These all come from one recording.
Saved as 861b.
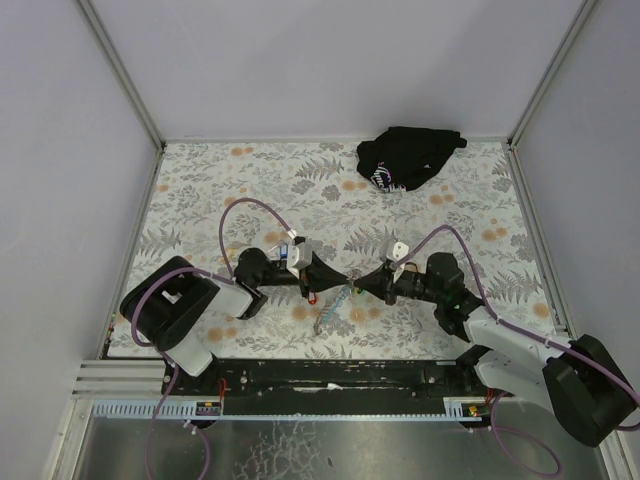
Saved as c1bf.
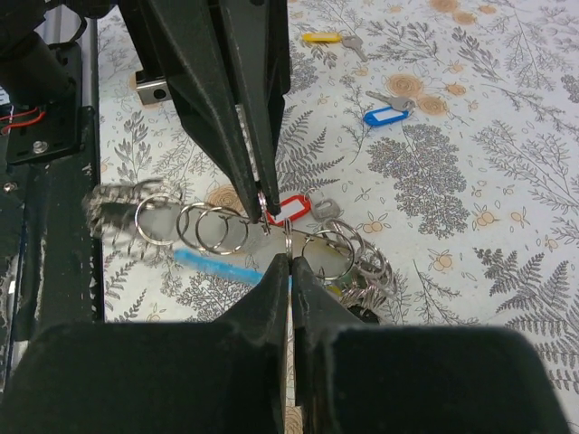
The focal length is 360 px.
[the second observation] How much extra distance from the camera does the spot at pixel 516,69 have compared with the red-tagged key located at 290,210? about 8.7 cm
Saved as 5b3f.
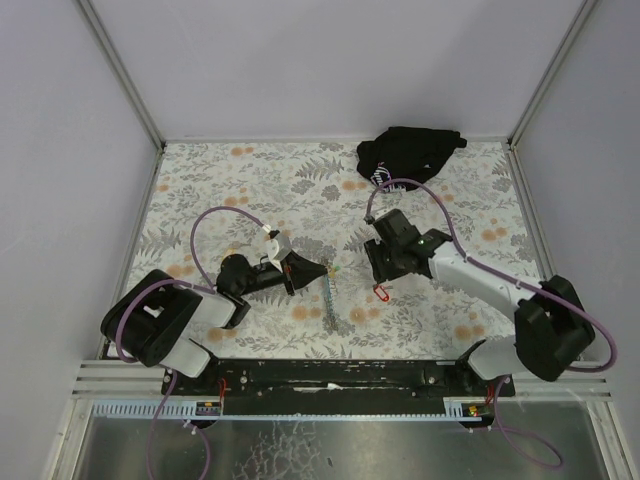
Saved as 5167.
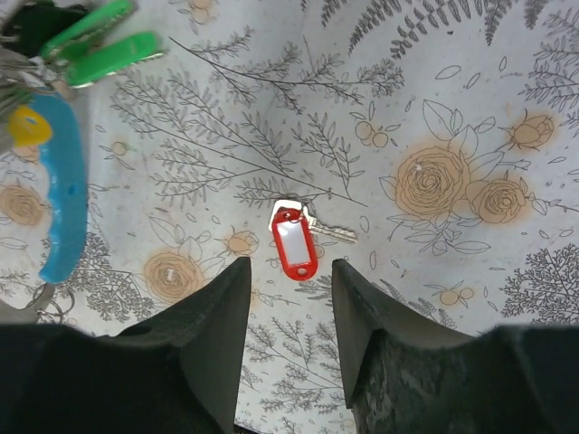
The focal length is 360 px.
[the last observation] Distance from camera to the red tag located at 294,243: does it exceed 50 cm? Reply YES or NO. NO
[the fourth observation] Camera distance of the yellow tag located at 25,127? about 14.4 cm
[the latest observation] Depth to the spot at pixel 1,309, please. about 24.9 cm
